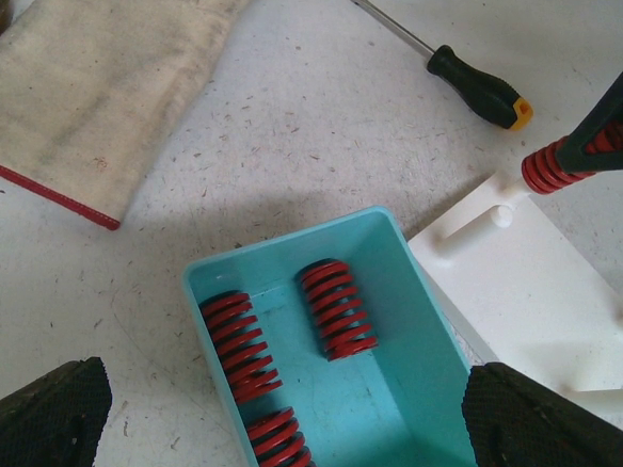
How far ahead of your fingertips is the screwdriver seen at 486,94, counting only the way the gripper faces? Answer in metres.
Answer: 0.294 m
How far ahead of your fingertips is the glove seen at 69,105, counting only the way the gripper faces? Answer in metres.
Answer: 0.195 m
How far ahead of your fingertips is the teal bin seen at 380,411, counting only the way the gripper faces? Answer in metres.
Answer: 0.103 m
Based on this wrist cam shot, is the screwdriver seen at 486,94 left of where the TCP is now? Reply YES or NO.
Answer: NO
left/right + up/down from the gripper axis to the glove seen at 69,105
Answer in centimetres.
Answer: left by 13.9 cm, up by 3.7 cm
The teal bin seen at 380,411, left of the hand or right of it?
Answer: right
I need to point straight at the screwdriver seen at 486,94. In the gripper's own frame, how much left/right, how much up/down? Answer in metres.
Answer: right by 0.162 m, up by 0.033 m
